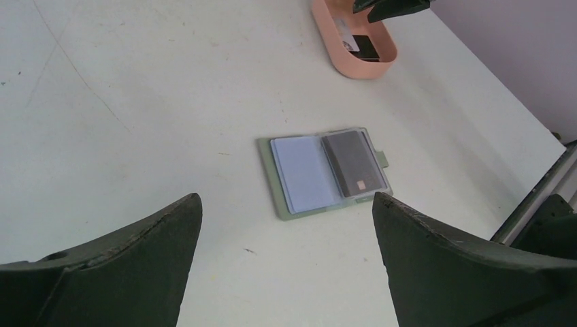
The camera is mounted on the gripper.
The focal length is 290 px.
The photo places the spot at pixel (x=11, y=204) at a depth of 0.260 m.
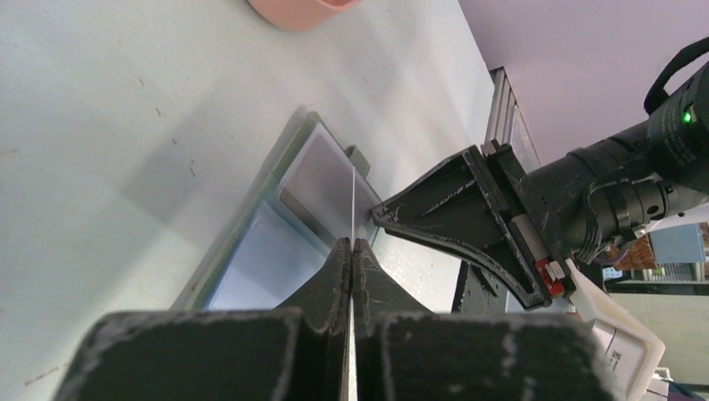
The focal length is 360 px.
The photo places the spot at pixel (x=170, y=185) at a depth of 0.169 m.
